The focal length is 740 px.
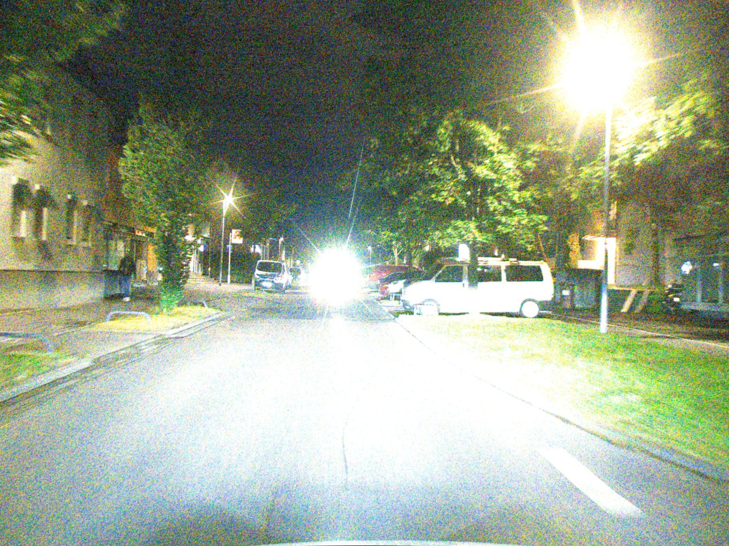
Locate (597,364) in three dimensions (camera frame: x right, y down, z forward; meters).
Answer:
(3.39, 1.27, 10.73)

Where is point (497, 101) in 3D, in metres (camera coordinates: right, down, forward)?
(3.85, -4.74, 21.24)

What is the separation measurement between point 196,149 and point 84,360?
10.7 meters

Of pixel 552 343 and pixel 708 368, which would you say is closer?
pixel 708 368

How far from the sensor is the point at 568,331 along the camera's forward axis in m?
17.4

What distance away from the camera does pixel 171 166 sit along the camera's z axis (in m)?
19.9

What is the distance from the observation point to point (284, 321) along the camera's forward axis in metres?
22.4

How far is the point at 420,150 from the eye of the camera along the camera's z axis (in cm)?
2530

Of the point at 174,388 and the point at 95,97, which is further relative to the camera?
the point at 95,97

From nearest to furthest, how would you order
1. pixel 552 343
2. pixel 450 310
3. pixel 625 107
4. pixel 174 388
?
pixel 174 388 → pixel 552 343 → pixel 625 107 → pixel 450 310

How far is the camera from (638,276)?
129ft

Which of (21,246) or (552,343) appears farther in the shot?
(21,246)

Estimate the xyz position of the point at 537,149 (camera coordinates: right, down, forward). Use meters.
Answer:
(5.06, -3.46, 21.49)

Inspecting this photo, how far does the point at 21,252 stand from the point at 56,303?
9.14 feet

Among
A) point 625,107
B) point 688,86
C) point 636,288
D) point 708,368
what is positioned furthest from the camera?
point 636,288

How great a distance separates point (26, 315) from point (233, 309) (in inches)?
382

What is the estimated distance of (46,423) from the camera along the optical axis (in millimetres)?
7265

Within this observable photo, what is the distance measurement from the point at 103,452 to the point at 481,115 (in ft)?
61.0

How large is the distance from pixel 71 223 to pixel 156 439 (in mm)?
19152

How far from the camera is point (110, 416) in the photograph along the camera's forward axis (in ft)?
24.7

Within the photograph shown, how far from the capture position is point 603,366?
34.8 feet

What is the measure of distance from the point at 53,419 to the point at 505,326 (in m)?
14.0

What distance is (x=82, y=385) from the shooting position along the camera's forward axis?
31.7 ft
